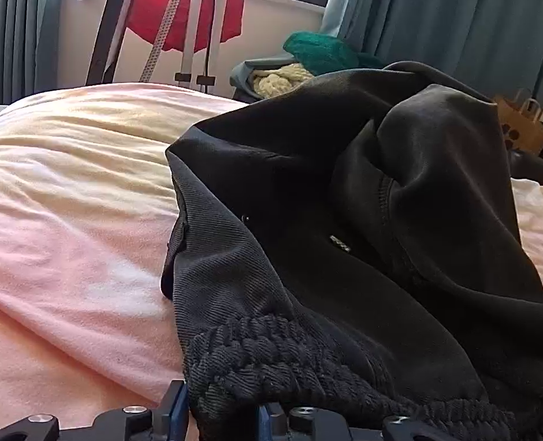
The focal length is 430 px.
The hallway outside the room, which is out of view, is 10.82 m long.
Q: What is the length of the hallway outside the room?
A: The hallway is 10.82 m long.
Q: Depth reading at the bed seen at (14, 261)? Tell me briefly.
A: 26.5 cm from the camera.
Q: Checking: how far is point (79, 324) from the bed seen at (14, 261)? Tell me briefly.
A: The distance is about 8.2 cm.
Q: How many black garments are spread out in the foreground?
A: There is one black garment in the foreground.
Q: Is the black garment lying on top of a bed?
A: Yes, it is.
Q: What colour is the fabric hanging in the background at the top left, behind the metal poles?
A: Red.
